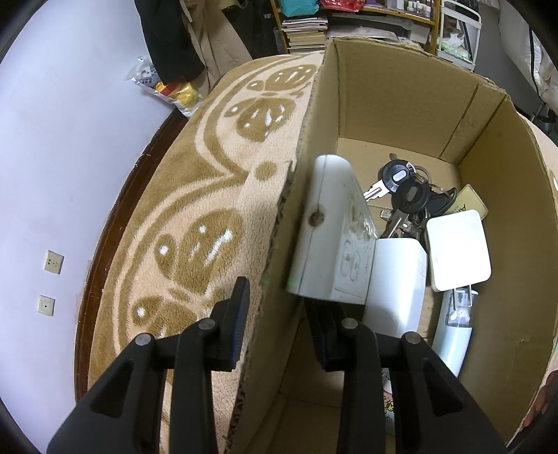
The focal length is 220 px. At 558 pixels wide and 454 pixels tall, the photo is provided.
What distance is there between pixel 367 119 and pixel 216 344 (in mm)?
194

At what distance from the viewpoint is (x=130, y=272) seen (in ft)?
0.73

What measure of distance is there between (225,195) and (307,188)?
168mm

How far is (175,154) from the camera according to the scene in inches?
11.23

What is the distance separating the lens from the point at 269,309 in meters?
0.07

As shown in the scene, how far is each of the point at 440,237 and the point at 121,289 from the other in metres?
0.33

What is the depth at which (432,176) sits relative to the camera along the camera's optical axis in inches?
6.38

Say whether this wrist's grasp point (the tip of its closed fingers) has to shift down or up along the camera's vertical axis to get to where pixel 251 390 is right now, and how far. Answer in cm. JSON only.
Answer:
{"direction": "down", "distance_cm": 2.5}

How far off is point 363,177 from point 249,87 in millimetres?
265

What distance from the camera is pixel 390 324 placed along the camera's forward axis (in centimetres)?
9.3

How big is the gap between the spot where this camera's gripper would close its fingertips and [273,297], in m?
0.06

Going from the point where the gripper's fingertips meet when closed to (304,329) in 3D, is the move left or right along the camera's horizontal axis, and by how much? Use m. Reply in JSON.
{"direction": "right", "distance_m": 0.022}

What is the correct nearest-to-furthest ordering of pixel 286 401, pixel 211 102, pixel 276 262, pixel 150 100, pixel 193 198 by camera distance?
pixel 276 262
pixel 286 401
pixel 193 198
pixel 211 102
pixel 150 100

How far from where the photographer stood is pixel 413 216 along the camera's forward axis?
0.469 ft

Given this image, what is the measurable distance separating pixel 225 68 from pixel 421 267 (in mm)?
1057

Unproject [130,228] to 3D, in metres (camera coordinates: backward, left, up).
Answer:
(-0.250, 0.202, -0.001)

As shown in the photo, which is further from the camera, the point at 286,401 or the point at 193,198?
the point at 193,198

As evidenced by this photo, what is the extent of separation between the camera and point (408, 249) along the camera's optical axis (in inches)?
4.00

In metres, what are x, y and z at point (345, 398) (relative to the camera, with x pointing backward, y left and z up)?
(-0.046, -0.021, -0.050)

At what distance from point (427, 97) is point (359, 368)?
179 mm

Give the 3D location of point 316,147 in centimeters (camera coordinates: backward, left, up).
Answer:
(-9.2, -1.8, 3.6)

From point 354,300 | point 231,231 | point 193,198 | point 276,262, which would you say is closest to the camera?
point 276,262

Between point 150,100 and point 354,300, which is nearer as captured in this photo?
point 354,300

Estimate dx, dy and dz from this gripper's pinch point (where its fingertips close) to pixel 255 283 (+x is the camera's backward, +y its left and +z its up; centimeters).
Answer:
(-4.5, 1.7, -1.1)

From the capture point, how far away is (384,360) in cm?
6.3

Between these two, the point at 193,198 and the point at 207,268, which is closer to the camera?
the point at 207,268

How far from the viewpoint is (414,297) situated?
0.320ft
